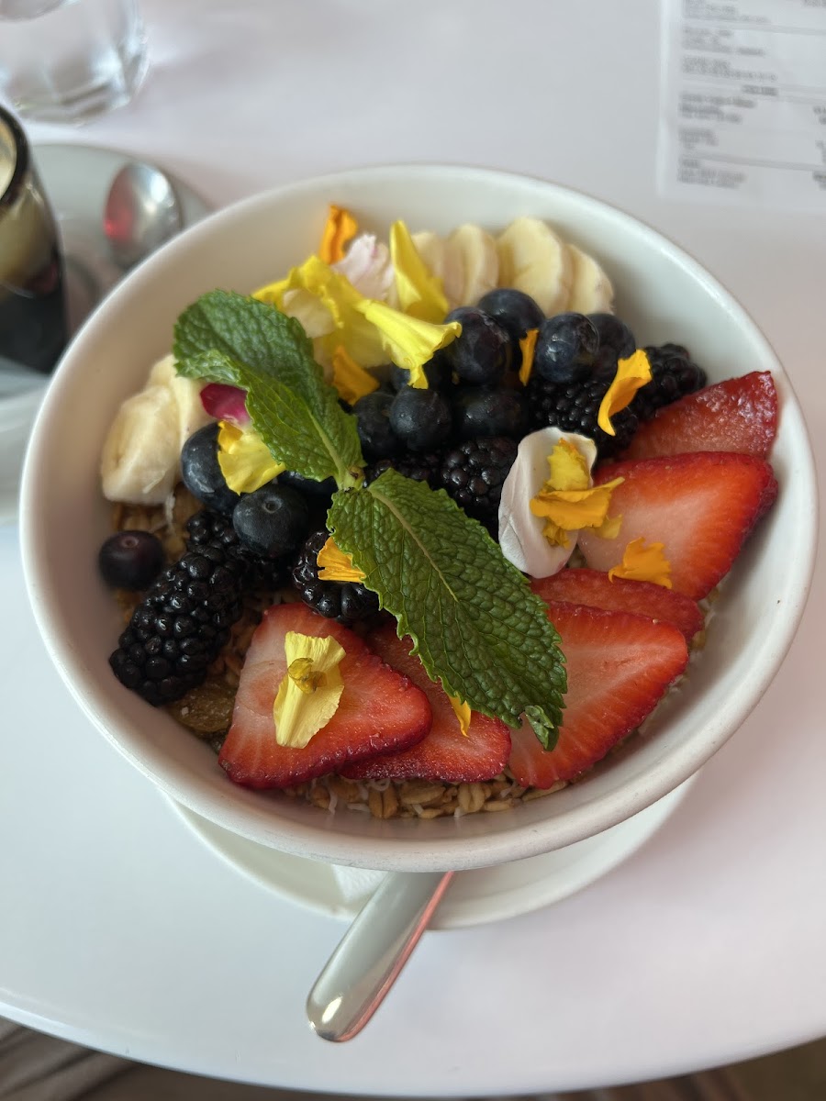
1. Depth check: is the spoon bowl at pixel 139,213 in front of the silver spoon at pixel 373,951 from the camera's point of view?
no
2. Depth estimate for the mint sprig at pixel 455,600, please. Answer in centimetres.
26.6 centimetres
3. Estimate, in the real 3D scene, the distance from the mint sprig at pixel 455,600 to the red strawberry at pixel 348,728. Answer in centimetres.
3.6 centimetres
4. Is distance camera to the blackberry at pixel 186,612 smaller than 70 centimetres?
yes
